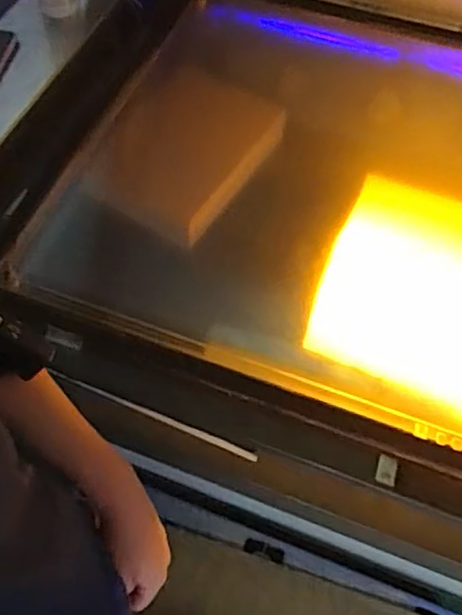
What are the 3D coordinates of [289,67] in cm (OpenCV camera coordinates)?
(12.0, -49.6, 122.7)

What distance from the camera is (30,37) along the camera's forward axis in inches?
38.87

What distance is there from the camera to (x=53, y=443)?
56.2cm

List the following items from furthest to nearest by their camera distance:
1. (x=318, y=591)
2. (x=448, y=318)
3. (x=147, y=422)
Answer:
1. (x=318, y=591)
2. (x=448, y=318)
3. (x=147, y=422)

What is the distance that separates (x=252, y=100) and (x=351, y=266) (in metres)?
0.406

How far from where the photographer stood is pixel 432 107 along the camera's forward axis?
1.196 m

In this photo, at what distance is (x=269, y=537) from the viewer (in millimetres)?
1499

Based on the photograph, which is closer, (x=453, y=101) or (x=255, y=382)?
(x=255, y=382)

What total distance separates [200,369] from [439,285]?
61.9 cm

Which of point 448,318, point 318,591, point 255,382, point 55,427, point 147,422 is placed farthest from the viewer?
point 318,591

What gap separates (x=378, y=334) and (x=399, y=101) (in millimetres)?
469

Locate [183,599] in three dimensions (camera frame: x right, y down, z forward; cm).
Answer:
(-11.3, 68.4, 148.5)

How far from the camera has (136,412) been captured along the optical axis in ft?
3.210

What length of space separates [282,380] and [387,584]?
37.34 inches

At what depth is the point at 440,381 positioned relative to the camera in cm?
115.0

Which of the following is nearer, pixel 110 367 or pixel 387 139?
pixel 110 367

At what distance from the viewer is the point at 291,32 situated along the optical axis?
119.9 centimetres

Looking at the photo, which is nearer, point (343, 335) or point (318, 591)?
point (343, 335)

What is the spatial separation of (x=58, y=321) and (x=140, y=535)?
304 mm

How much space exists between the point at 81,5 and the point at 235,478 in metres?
0.892

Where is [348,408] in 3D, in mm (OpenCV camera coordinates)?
(140, 120, 746)

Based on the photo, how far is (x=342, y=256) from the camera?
1.223 metres

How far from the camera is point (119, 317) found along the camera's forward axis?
78.8 cm
